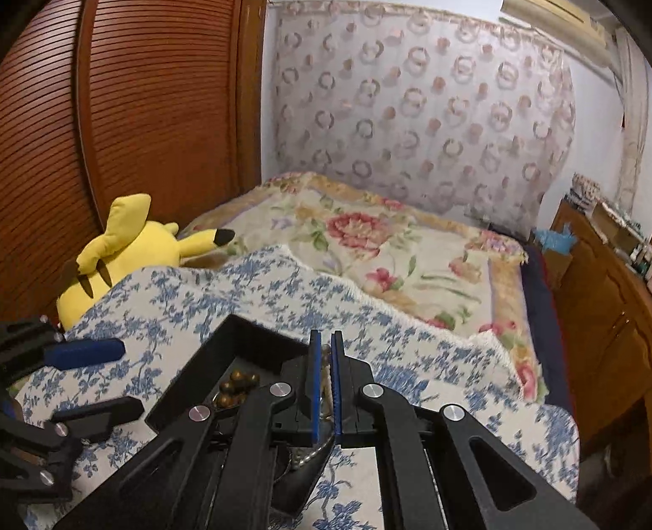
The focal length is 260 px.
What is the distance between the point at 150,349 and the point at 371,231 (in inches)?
35.73

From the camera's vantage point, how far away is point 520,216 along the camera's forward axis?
150.8cm

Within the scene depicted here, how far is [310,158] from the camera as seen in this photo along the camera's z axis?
6.569ft

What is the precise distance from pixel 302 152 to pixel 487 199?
150.1cm

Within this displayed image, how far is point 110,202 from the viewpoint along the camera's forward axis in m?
0.61

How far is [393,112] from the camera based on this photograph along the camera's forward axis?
5.124 feet

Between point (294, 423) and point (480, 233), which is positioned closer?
point (294, 423)

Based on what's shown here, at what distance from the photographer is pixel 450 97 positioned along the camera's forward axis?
52.77 inches

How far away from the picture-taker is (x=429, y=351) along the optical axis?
0.55 meters

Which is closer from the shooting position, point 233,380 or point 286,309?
point 233,380

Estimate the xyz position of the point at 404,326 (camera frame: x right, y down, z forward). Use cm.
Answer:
(19.7, 15.3, 61.7)

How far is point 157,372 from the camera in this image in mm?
217

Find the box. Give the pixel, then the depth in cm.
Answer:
[226, 348], 22.2 cm

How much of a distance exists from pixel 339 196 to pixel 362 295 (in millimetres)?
678

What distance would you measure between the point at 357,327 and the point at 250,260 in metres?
0.34

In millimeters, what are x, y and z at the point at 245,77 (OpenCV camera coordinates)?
(-395, -937, 992)

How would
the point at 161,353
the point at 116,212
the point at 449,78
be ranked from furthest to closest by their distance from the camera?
the point at 449,78 → the point at 116,212 → the point at 161,353

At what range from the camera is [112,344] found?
0.380 feet
